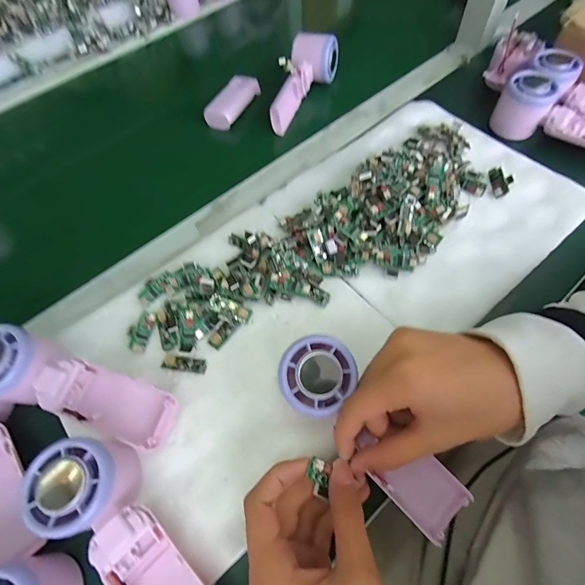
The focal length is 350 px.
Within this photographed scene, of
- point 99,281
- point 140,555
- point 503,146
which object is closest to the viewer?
point 140,555

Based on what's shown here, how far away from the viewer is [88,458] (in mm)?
229

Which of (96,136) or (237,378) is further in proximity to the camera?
(96,136)

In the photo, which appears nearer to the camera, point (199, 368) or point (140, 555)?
point (140, 555)

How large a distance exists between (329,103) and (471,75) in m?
0.209

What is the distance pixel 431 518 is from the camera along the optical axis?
0.808 ft

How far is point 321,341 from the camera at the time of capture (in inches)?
9.88

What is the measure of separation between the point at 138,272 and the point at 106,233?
0.476 metres

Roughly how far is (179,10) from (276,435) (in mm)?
721

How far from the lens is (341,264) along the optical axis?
338mm

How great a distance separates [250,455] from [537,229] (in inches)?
13.84

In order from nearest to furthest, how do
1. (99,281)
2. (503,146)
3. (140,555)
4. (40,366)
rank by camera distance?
1. (140,555)
2. (40,366)
3. (99,281)
4. (503,146)

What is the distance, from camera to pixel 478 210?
1.216ft

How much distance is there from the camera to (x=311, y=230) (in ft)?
1.107

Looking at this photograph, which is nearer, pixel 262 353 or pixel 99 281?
pixel 262 353

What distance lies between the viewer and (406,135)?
0.438 meters

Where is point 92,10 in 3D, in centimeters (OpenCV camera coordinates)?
(-33.4, -47.1, 57.9)

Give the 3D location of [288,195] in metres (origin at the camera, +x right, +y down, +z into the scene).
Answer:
(-0.005, -0.111, 0.396)

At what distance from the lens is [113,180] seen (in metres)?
0.766

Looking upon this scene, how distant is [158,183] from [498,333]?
31.75 inches

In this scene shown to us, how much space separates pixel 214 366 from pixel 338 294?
13.3 centimetres

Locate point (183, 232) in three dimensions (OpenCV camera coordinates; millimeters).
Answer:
(-125, -69, 398)

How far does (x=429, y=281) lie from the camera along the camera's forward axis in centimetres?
33.7
